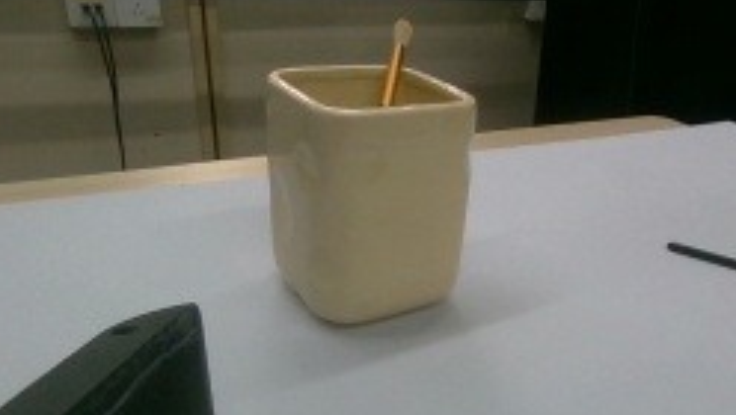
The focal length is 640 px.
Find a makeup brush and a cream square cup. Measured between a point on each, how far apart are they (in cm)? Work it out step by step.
Makeup brush: at (402, 25), depth ≈ 33.7 cm
Cream square cup: at (366, 158), depth ≈ 27.3 cm
Gap across the image ≈ 8.4 cm
Depth gap = 33.7 − 27.3 = 6.4 cm
Straight-line distance = √(gap across the image² + depth gap²) = √(8.4² + 6.4²) = 10.6 cm
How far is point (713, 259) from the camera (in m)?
0.421
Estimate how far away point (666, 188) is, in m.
0.536
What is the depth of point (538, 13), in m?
1.867
